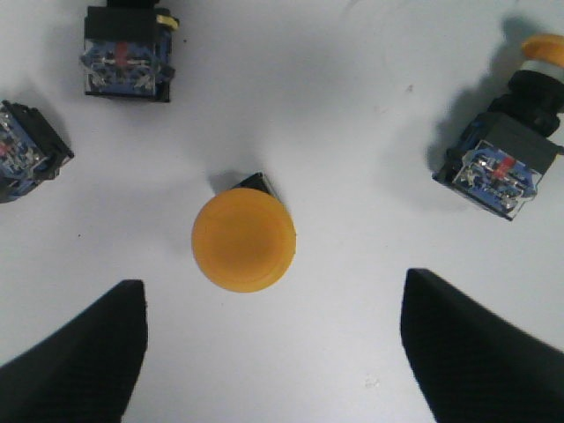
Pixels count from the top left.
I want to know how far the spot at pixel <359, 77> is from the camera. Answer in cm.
It's roughly 23.1 cm from the lens.
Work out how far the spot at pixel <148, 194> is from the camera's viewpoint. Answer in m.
Roughly 0.240 m from the viewpoint.
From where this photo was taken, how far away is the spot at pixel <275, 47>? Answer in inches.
9.1 in from the camera.
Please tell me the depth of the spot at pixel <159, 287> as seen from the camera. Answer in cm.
I'd estimate 24.5 cm.
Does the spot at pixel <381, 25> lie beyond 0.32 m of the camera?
no
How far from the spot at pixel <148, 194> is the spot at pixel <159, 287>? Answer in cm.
Roughly 5.3 cm.
